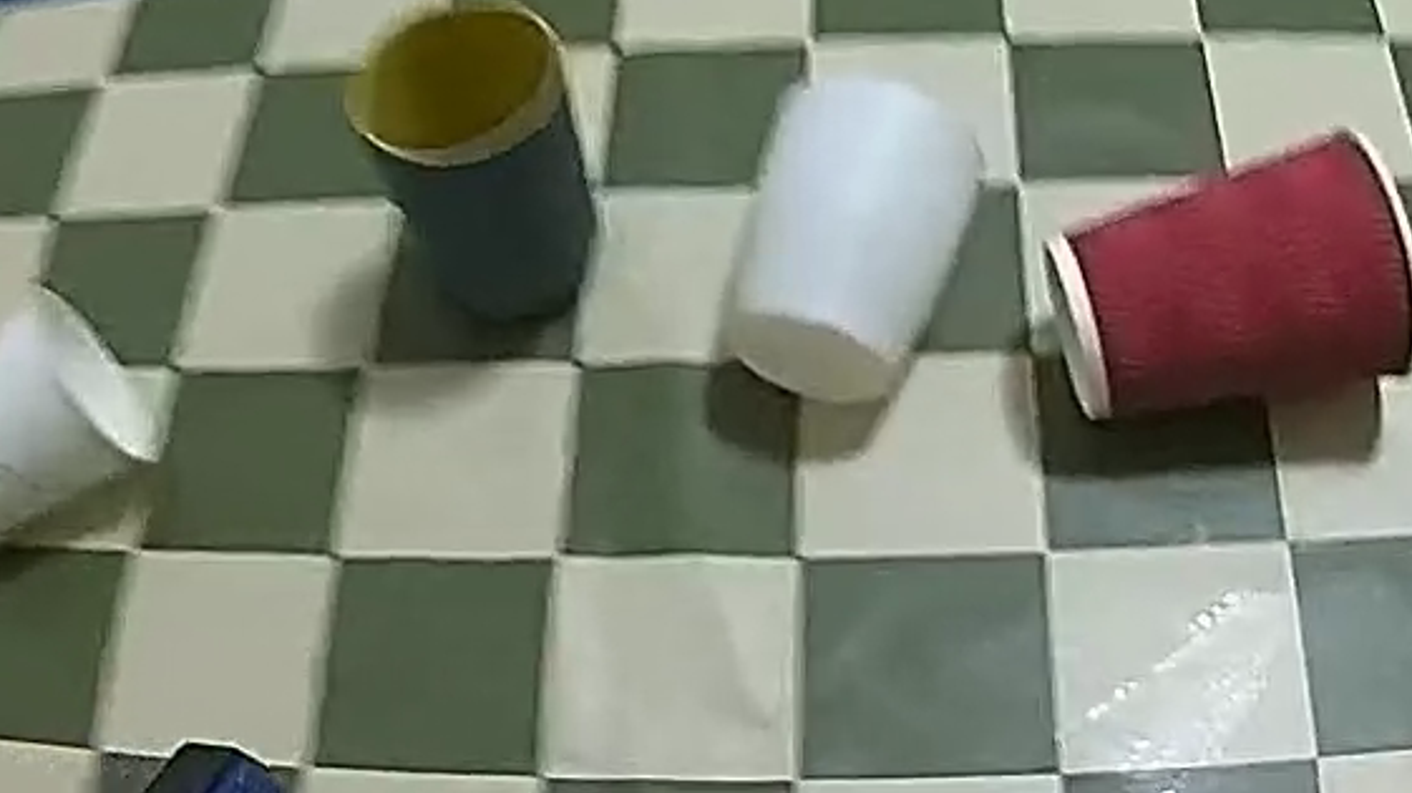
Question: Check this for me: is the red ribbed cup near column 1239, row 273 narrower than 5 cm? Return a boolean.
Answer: False

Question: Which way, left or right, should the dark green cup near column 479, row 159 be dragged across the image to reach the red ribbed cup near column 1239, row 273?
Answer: right

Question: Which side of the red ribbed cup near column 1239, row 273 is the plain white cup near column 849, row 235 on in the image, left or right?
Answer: left

